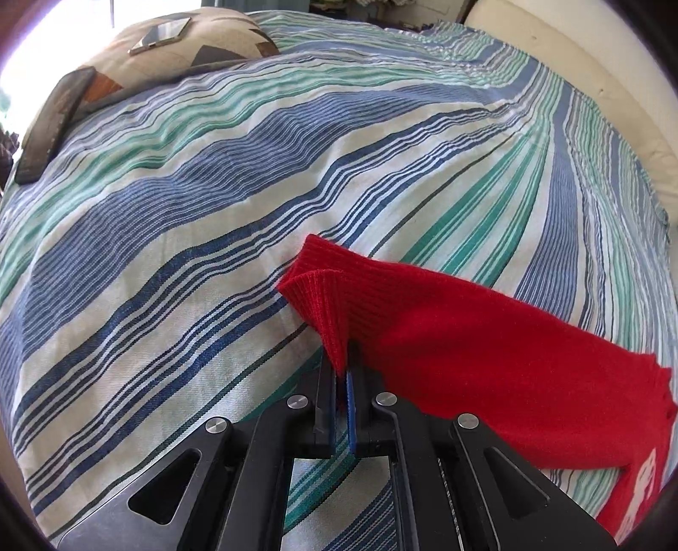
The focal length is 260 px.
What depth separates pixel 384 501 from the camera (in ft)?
0.23

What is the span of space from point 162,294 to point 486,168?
23.6 centimetres

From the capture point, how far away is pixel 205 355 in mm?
88

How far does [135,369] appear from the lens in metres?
0.08

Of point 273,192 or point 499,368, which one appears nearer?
point 499,368

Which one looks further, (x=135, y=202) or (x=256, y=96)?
(x=256, y=96)

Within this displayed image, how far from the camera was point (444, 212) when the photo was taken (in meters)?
0.14

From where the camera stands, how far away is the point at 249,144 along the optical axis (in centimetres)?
14.8

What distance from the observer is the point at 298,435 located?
65 mm

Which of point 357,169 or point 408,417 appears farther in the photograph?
point 357,169

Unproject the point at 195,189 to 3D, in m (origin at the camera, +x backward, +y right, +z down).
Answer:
(-0.123, -0.077, -0.047)

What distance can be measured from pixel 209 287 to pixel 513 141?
370 millimetres

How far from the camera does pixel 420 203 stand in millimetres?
142

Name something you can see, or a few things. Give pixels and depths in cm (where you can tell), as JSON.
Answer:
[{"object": "patterned cushion", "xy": [177, 53]}, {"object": "sleeve", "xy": [488, 373], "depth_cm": 10.3}, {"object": "dark phone-like slab", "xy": [54, 126]}]

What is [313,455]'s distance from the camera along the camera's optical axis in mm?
62

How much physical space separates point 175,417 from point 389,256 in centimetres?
11.5

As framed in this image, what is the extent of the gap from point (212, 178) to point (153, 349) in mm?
96

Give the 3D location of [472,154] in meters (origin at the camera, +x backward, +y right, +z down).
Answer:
(-0.185, 0.113, -0.102)
